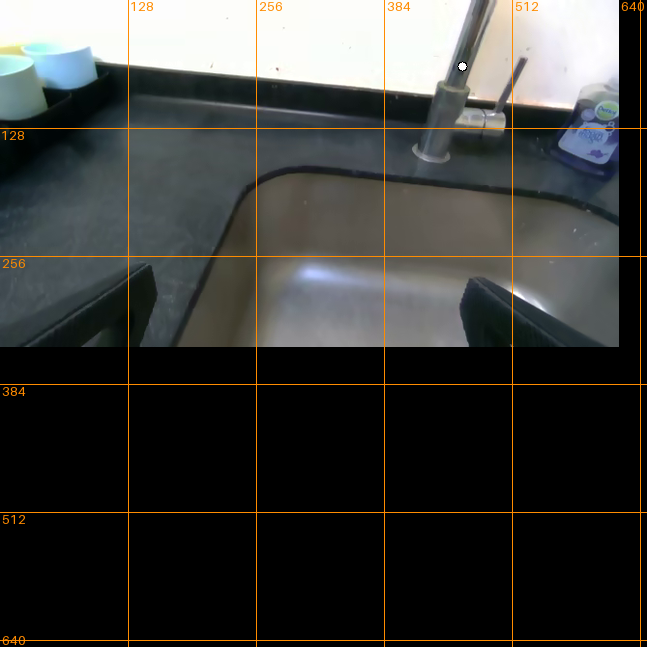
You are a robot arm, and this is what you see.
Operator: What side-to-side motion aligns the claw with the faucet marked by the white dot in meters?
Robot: right 0.162 meters
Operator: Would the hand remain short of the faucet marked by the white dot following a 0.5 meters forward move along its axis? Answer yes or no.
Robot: no
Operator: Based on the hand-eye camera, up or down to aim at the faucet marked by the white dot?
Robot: up
